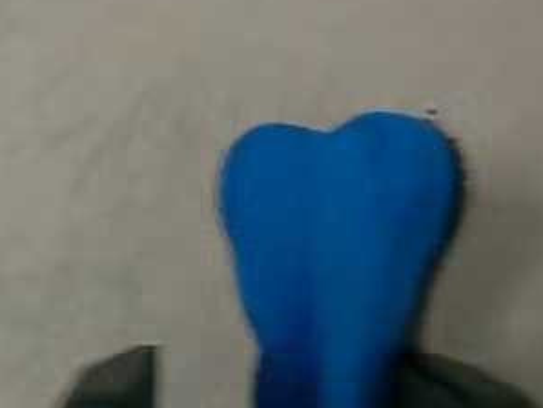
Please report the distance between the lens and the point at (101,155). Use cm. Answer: 15.4 centimeters
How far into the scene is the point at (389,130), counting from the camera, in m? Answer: 0.105 meters
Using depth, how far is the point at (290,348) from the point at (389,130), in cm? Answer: 3.4 centimeters
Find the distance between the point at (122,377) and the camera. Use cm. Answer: 8.2 centimeters
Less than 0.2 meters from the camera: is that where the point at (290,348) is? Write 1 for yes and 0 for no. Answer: 1
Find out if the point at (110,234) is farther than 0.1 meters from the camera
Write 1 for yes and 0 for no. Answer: 1
